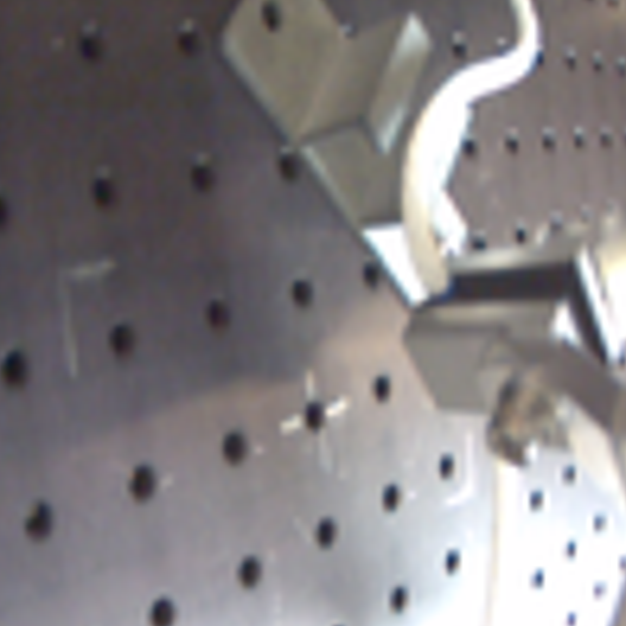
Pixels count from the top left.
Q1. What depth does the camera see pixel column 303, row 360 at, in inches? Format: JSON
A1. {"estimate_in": 6.7}

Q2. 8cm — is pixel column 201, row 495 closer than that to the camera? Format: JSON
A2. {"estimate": false}

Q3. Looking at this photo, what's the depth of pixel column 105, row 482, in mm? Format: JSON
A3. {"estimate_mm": 139}

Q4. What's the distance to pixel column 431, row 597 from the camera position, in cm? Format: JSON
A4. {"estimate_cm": 20.3}

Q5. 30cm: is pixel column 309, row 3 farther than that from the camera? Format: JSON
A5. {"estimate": false}

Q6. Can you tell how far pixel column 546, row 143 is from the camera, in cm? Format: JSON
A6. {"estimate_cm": 24.8}

